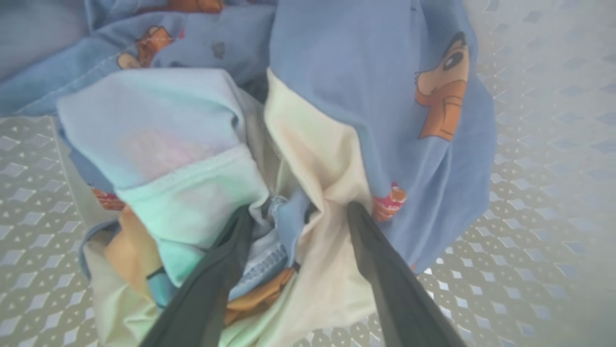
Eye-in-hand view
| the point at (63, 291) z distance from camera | 13.4 cm. |
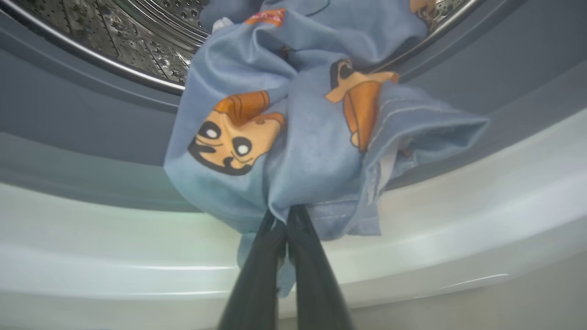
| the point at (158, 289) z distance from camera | 14.5 cm. |
